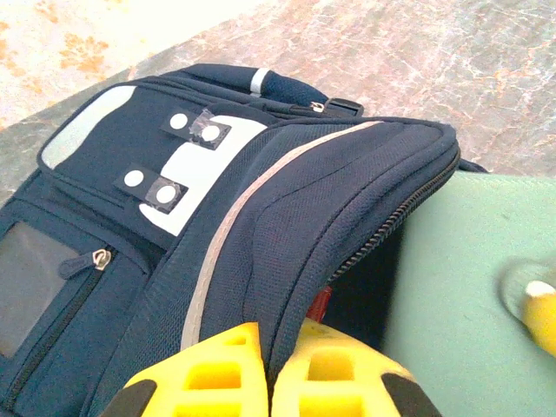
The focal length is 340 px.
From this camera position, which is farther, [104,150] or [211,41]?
[211,41]

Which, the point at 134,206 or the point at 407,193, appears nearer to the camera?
the point at 407,193

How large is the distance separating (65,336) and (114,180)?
0.374 feet

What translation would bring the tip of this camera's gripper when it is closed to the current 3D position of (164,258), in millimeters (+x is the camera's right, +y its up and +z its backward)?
(-72, 3, -127)

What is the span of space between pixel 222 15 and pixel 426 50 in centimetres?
25.8

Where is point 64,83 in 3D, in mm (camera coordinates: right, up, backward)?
(-262, 157, -425)

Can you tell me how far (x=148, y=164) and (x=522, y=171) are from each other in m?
0.326

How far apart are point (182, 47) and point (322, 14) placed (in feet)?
0.601

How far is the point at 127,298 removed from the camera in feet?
0.738

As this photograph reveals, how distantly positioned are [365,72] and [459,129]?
0.388 feet

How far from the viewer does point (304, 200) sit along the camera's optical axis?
0.097 meters

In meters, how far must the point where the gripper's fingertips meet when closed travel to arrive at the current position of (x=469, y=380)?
0.072

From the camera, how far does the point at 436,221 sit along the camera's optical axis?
143 millimetres

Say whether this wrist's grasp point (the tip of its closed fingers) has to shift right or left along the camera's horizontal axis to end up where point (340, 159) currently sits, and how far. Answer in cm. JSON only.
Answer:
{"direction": "right", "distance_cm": 2.0}

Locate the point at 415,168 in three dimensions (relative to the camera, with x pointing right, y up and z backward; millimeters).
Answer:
(40, 11, -96)

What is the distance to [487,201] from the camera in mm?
141

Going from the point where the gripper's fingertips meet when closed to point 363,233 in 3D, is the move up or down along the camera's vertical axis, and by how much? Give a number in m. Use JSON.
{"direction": "up", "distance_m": 0.029}

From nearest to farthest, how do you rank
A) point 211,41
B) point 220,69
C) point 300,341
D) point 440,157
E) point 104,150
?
point 300,341 < point 440,157 < point 104,150 < point 220,69 < point 211,41

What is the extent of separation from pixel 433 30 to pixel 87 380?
46.6 cm

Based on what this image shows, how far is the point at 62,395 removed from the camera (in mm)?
208

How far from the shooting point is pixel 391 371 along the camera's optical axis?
63 millimetres

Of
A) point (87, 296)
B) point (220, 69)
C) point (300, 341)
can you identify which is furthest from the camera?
point (220, 69)

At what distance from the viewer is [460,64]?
36.4cm

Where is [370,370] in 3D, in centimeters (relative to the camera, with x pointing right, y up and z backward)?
(1.8, -3.0, -6.3)

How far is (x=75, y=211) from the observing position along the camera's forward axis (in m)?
0.258

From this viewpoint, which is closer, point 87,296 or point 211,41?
point 87,296

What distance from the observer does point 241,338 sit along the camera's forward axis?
0.079 m
